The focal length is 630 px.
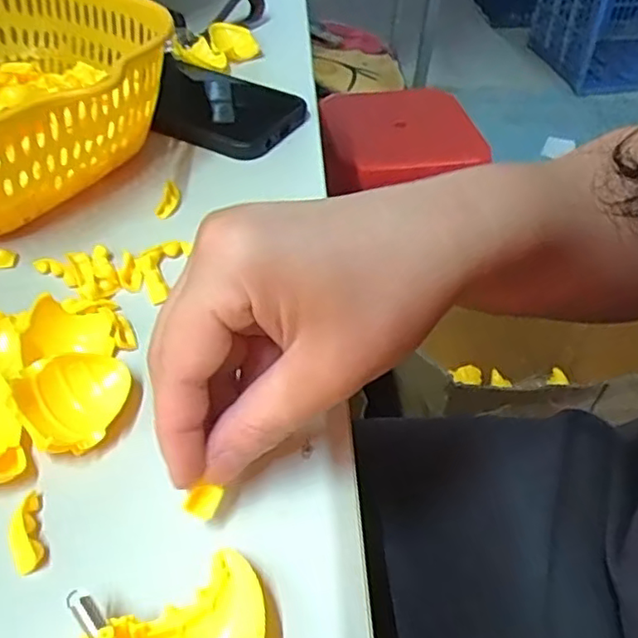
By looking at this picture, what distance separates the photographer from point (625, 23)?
2252mm

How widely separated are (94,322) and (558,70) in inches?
89.86

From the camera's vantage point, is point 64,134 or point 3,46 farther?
point 3,46

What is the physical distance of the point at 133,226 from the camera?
0.352m

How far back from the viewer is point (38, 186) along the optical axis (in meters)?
0.328

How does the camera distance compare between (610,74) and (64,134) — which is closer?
(64,134)

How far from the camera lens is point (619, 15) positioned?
2.243 metres

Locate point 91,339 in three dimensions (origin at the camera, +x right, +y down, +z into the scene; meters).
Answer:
(-0.103, 0.009, 0.284)

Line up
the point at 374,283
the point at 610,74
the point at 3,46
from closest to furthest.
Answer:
the point at 374,283
the point at 3,46
the point at 610,74

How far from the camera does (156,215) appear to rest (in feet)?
1.183

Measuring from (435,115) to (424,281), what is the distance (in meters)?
0.995

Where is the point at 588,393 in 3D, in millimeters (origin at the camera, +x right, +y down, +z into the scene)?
(291, 80, 678)

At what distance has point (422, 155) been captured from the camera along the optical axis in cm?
104.6

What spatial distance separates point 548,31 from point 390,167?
1593 mm

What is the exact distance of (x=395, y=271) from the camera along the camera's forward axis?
194 mm

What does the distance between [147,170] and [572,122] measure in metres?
1.884

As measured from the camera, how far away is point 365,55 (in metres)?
1.775

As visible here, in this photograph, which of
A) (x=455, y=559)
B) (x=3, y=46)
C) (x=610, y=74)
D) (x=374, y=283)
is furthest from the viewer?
(x=610, y=74)

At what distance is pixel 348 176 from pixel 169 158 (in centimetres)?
60.3

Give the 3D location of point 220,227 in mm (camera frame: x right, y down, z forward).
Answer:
(-30, -28, 190)

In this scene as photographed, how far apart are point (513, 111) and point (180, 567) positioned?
79.63 inches

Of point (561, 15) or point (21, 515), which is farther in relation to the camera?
point (561, 15)

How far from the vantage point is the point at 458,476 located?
0.331 m
